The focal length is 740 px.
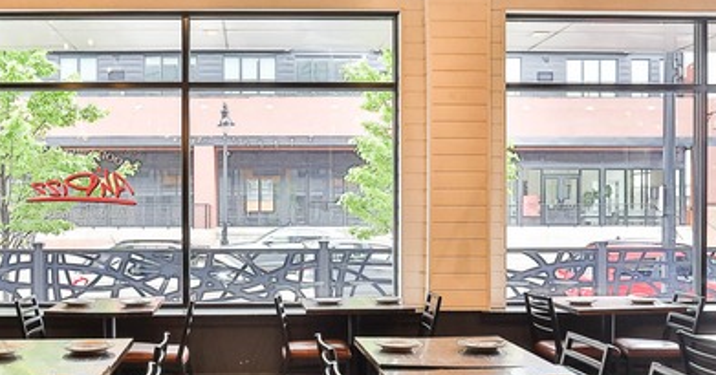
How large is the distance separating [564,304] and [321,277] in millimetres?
2035

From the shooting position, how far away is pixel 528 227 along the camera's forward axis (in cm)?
688

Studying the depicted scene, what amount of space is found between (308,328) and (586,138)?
3038 millimetres

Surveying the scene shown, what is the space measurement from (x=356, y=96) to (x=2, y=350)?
3921 millimetres

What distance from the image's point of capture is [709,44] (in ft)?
23.7

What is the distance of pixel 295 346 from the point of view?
5733 mm

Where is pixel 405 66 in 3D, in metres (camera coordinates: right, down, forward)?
(0.38, -1.02, 6.56)

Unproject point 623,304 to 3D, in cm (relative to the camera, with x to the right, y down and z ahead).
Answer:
(207, 94, 618)

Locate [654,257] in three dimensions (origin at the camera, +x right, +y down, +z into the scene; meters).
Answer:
(2.63, 0.65, 7.09)

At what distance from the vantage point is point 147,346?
5.58m

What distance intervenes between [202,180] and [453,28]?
8.18 ft

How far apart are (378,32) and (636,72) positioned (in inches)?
92.3

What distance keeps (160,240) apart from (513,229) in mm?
3133

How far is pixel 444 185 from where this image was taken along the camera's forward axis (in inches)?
254

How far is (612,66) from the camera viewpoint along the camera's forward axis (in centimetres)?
710

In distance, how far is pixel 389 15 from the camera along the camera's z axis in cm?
671

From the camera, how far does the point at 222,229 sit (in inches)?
255

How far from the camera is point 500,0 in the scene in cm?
675
